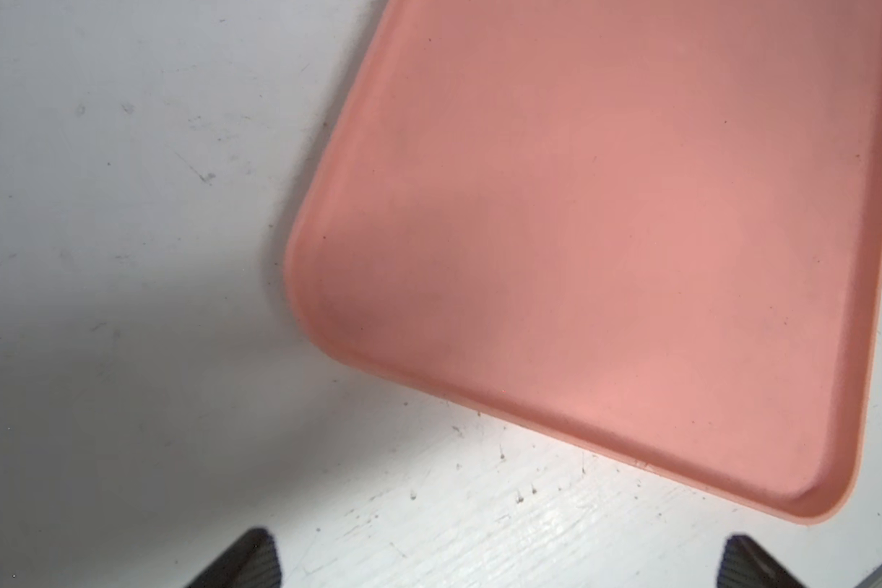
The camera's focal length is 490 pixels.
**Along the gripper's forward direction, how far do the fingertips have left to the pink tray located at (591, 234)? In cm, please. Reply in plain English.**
The pink tray lies ahead of the gripper tips, along the gripper axis, by 13.8 centimetres.

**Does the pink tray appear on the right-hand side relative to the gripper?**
yes

